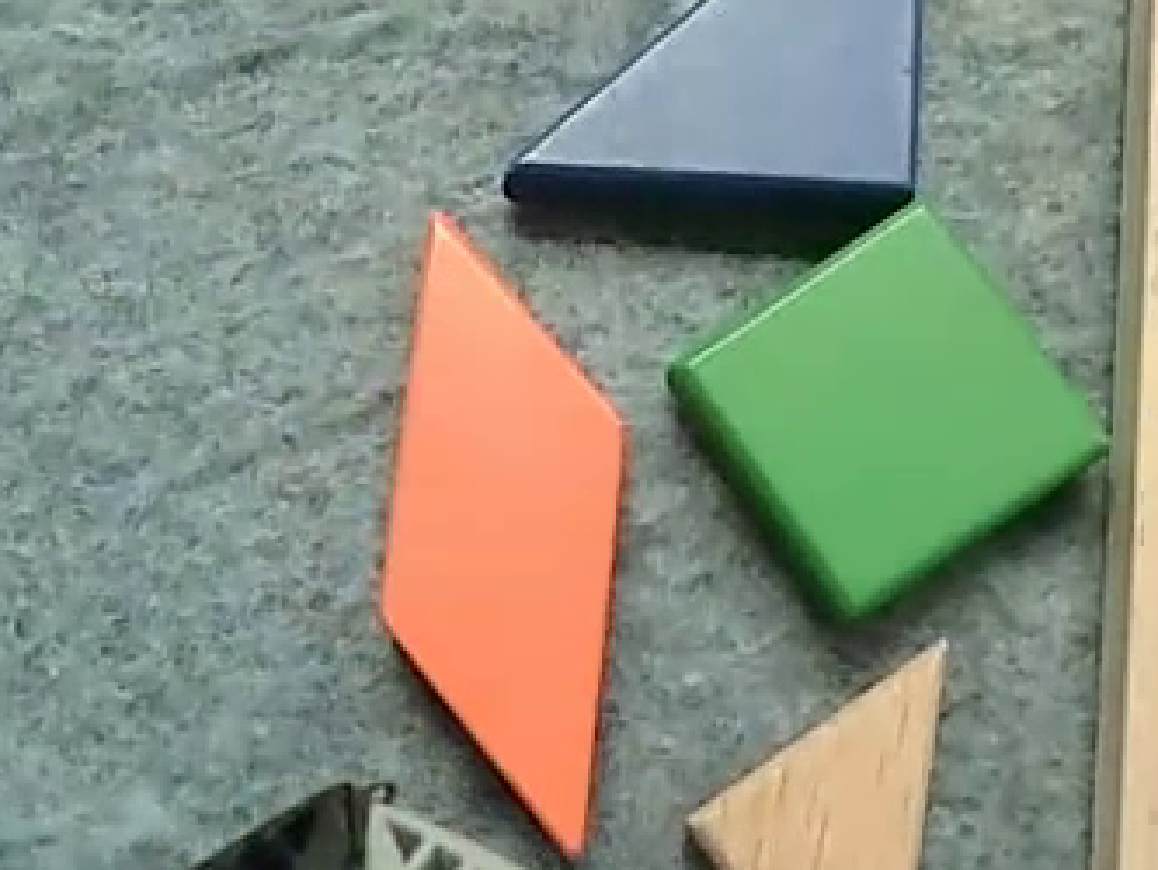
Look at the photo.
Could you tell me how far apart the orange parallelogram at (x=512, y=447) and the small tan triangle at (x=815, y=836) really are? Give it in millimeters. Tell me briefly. About 54 millimetres.
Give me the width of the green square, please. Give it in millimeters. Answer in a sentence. I'd put it at 37 millimetres.
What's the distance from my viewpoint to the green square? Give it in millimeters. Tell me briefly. Estimated at 174 millimetres.
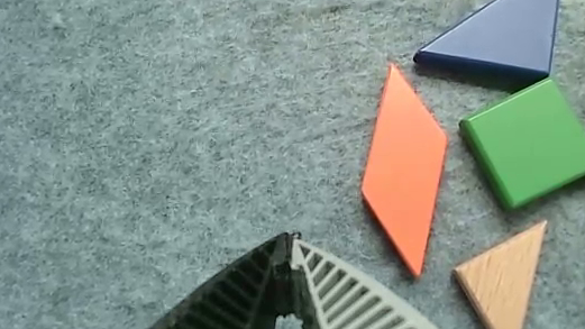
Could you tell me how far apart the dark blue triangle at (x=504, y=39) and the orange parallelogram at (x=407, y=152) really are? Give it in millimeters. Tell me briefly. About 54 millimetres.
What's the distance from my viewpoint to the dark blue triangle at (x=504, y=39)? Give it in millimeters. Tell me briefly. Estimated at 180 millimetres.
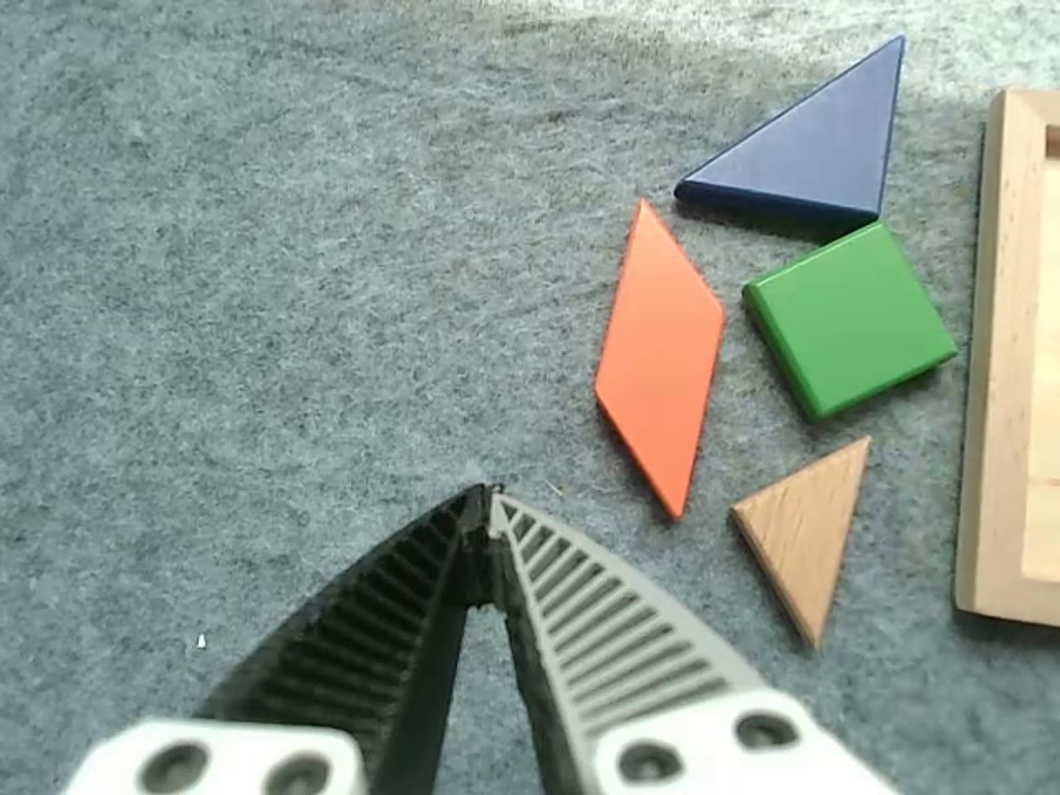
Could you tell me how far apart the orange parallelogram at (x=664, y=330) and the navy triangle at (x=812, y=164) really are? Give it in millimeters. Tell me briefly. About 53 millimetres.
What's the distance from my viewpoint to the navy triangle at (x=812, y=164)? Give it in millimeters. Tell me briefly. Estimated at 176 millimetres.
